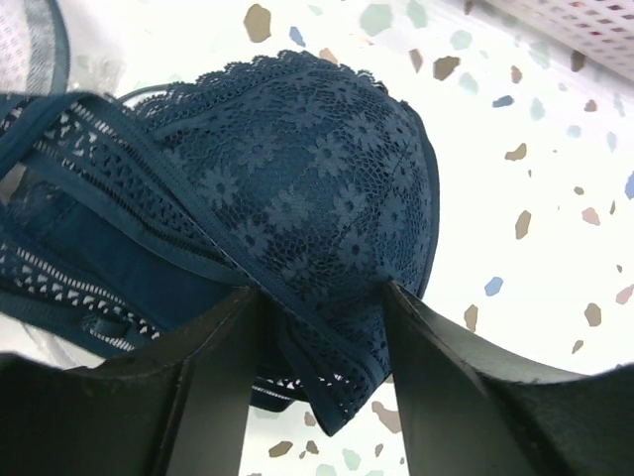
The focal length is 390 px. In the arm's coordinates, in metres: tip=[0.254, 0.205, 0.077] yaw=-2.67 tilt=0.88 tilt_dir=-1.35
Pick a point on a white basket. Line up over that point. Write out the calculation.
White basket: at (595, 27)
Where the gripper would land: (321, 290)
Gap right in the picture ≈ 0.162 m
Gap up in the picture ≈ 0.133 m
Picture right, in the arm's axes = (cos(yaw), sin(yaw)) = (cos(-2.67), sin(-2.67)) = (-0.891, -0.454)
Picture up, in the arm's axes = (-sin(yaw), cos(yaw)) = (0.454, -0.891)
Move = gap right × picture right + gap up × picture up = 0.162 × (-0.891, -0.454) + 0.133 × (0.454, -0.891) = (-0.084, -0.192) m
New position = tip + move = (0.254, 0.205) + (-0.084, -0.192) = (0.170, 0.013) m
Length of the move = √((-0.084)² + (-0.192)²) = 0.210 m
Lined up before the move (within 0.02 m)? 0.210 ≥ 0.02, so no
